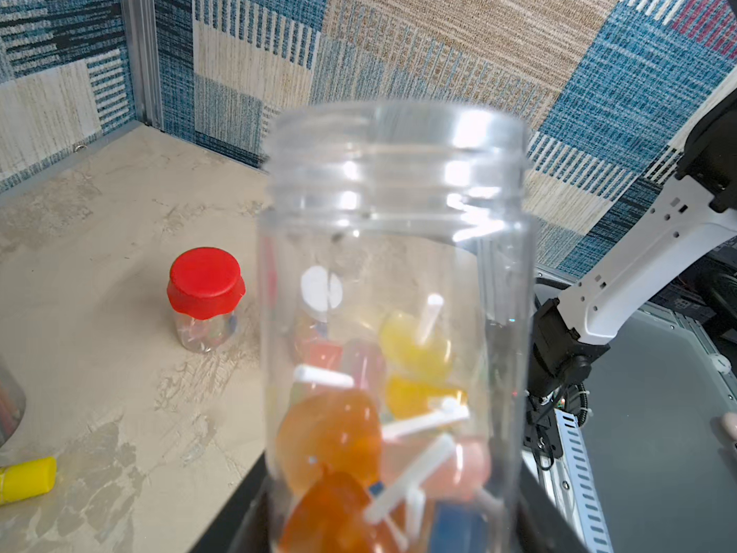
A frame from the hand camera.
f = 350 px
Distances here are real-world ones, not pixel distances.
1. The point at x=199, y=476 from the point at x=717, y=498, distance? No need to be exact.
684 millimeters
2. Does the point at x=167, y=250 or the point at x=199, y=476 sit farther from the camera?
the point at x=167, y=250
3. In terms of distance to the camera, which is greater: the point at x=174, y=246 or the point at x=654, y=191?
the point at x=654, y=191
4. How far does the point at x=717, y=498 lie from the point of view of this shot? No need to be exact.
487 millimeters
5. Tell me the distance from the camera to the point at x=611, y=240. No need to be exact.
673 millimeters
